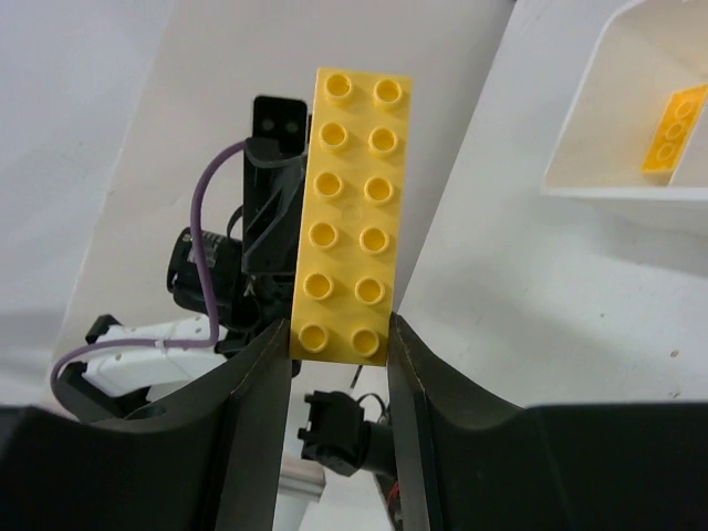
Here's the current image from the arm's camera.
Does the width of the yellow lego near x=343, y=303 exceed 0.015 m? Yep
Distance of the yellow lego near x=343, y=303 from the lens? In metres, please. A rough figure will do. 0.13
Give me the longest visible dimension of the yellow lego near x=343, y=303. In metres, please. A rough figure will do. 0.09
